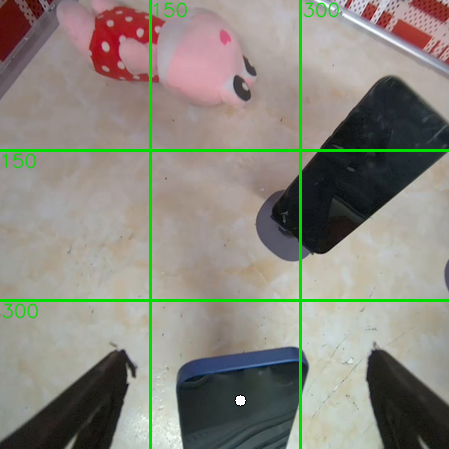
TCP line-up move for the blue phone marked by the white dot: left: 0.3 centimetres, then down: 5.9 centimetres
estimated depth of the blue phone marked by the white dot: 14.1 centimetres
